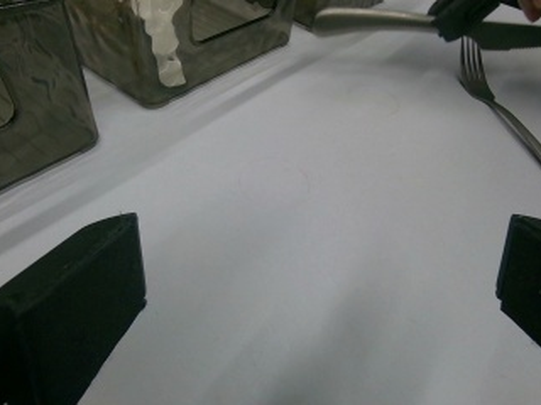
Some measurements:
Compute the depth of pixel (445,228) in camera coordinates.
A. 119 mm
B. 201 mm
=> B
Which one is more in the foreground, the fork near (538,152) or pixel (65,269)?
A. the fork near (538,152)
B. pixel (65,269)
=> B
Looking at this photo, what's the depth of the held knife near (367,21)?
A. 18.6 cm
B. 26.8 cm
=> B
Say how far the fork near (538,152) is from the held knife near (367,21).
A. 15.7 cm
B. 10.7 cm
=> A
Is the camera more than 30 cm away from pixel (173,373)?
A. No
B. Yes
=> A
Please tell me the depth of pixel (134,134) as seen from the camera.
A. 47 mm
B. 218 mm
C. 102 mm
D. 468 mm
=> B
